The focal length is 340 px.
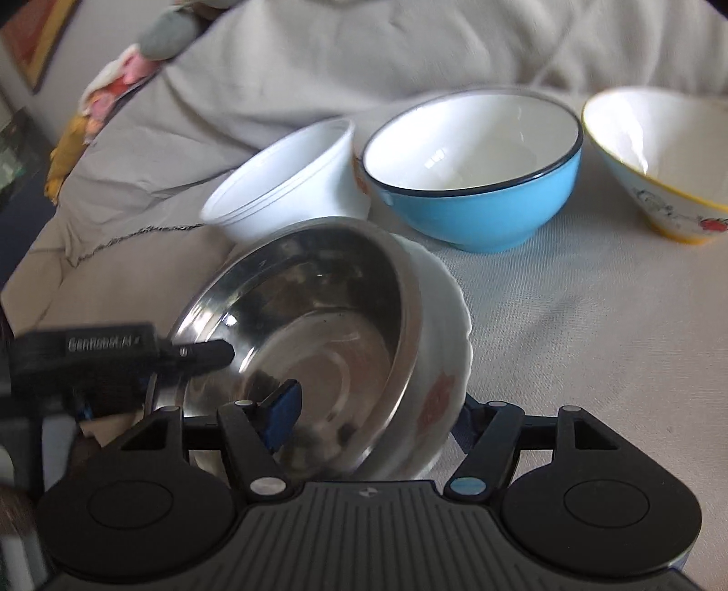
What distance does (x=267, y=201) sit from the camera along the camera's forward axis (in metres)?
0.207

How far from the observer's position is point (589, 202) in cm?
19.0

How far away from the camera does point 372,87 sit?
372 millimetres

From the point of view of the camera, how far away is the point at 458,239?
174 mm

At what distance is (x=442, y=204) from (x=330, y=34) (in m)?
0.355

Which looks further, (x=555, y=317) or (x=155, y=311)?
(x=155, y=311)

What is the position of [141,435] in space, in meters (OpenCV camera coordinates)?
(-0.058, 0.032, 0.067)

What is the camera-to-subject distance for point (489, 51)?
0.943ft

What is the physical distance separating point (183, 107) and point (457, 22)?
47.8 cm

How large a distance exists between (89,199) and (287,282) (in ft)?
3.713

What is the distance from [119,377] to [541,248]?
253 mm

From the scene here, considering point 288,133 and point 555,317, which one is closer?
point 555,317

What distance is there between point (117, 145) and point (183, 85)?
0.361 meters

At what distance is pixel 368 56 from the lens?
1.115ft

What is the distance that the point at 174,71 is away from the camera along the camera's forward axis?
1.315 ft

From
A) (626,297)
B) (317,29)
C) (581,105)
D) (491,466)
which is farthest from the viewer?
(317,29)

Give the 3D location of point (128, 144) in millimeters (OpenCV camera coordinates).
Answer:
(-568, -386, 578)

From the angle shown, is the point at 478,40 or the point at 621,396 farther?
the point at 478,40

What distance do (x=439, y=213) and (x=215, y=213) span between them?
19.5 centimetres

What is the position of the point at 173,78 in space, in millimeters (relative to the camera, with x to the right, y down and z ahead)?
(-338, -395, 411)

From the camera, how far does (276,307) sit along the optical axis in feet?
0.580

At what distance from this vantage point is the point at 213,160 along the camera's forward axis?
1.771 ft

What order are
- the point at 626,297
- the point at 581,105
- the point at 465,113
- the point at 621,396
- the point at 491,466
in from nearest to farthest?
the point at 491,466, the point at 621,396, the point at 626,297, the point at 465,113, the point at 581,105
